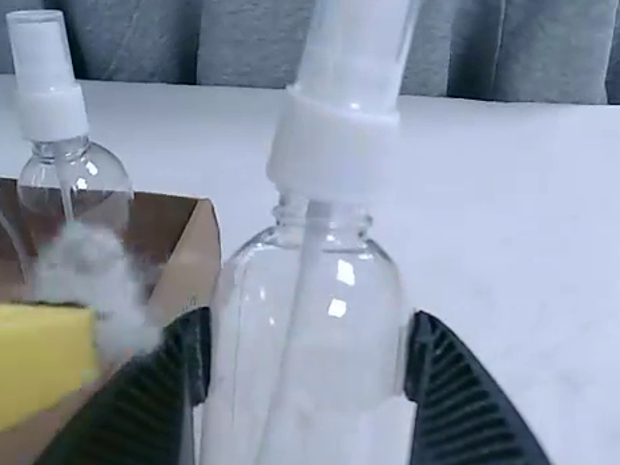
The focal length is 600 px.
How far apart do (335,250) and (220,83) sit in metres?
0.372

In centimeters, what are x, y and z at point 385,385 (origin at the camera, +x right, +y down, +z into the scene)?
(1.6, 3.3, 12.6)

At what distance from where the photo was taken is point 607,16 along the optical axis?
1.282 feet

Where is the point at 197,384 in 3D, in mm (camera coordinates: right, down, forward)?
(-22, 30, 118)

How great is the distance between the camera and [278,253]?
11.6cm

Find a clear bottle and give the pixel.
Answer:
(305, 363)

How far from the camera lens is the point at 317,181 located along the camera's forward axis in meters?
0.102

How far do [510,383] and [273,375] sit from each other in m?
0.181

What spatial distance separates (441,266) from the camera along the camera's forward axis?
0.324 metres

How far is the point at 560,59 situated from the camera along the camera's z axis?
40.7cm

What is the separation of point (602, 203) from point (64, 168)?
0.302 metres

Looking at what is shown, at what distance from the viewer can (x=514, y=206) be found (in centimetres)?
36.0

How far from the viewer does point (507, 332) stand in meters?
0.290

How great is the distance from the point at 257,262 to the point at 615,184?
32.9 cm

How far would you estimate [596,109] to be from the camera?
43.9 centimetres

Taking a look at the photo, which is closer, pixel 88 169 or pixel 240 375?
pixel 240 375

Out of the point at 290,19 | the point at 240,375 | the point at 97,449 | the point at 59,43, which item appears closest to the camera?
the point at 97,449

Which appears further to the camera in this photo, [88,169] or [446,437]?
[88,169]
